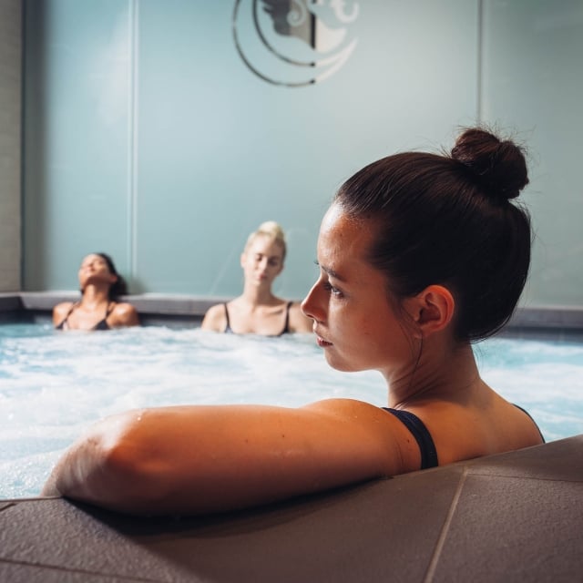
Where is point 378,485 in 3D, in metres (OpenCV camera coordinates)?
(0.13, 0.30, 0.95)

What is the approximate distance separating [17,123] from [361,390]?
223 inches

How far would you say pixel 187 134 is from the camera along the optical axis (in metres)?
6.54

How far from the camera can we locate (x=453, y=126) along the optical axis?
18.8ft

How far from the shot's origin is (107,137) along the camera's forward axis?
682 cm

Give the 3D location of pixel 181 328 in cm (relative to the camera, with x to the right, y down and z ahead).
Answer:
(-102, 34, 574)

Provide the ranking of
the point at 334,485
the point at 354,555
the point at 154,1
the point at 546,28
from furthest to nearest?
1. the point at 154,1
2. the point at 546,28
3. the point at 334,485
4. the point at 354,555

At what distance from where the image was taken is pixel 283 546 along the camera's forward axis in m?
0.75

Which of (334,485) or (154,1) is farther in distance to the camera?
(154,1)

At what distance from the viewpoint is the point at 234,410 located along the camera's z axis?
0.89 metres

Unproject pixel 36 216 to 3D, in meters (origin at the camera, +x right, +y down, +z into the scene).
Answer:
(-2.89, -0.85, 7.05)

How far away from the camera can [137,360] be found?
3.84 m

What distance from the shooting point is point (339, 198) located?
4.01 feet

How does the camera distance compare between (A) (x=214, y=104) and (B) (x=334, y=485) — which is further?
(A) (x=214, y=104)

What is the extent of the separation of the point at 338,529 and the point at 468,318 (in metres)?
0.54

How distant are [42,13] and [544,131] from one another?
215 inches

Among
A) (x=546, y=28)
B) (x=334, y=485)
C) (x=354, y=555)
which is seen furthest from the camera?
(x=546, y=28)

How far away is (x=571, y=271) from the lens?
216 inches

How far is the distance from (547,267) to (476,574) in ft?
17.5

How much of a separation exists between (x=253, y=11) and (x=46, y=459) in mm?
5533

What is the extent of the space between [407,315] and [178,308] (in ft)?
15.8

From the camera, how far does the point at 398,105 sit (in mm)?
5934

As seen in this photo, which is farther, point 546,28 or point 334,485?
point 546,28
